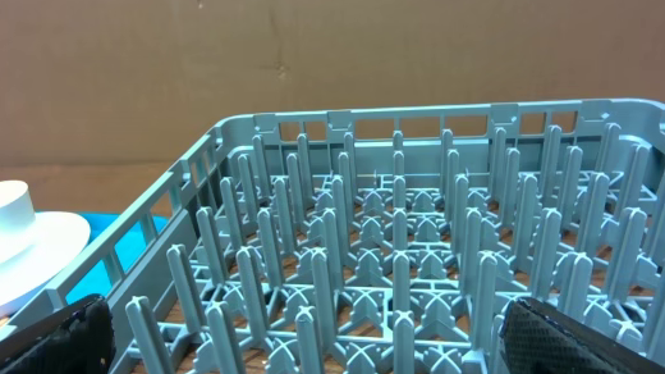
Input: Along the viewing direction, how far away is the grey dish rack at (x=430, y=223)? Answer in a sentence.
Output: Relative to the camera, the grey dish rack at (x=430, y=223) sits at a depth of 416 millimeters.
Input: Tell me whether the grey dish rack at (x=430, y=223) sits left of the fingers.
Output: no
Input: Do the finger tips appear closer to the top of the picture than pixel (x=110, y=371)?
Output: Yes.
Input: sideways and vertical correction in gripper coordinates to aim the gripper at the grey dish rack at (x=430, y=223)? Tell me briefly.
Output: Go 120 millimeters right and 154 millimeters down.
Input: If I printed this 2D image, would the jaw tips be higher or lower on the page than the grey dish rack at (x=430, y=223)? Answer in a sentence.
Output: In the 2D image, the jaw tips appear lower than the grey dish rack at (x=430, y=223).
